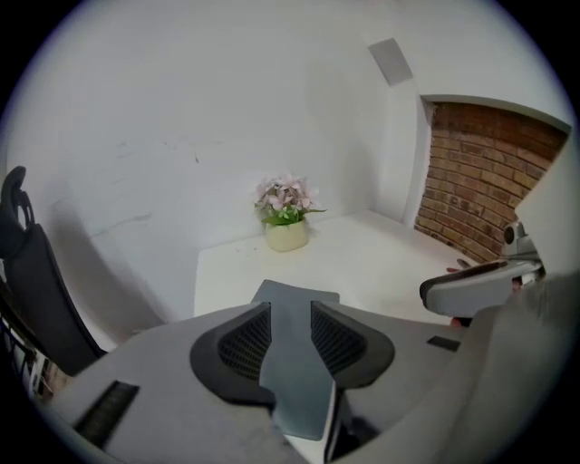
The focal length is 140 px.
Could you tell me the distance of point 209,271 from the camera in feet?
1.01

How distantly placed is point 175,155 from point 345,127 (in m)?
0.59

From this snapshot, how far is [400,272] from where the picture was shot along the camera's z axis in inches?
11.31

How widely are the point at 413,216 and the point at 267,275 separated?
3.141 ft

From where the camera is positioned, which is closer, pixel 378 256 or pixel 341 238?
pixel 378 256

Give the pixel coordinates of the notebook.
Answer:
[295,362]

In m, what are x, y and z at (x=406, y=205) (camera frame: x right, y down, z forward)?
(0.628, -0.146, 0.614)

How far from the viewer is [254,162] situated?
367 mm

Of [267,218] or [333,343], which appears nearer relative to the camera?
[333,343]

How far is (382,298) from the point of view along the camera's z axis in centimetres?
23.0

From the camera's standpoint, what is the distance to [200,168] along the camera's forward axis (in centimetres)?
30.8

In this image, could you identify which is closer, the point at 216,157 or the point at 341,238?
the point at 216,157

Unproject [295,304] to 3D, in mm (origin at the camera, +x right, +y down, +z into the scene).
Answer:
(8, 133, 230)

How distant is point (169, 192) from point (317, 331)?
44.5 centimetres

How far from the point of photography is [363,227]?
520 mm

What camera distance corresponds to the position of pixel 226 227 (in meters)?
0.40

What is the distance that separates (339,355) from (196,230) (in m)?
0.44

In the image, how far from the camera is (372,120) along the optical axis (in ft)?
1.57
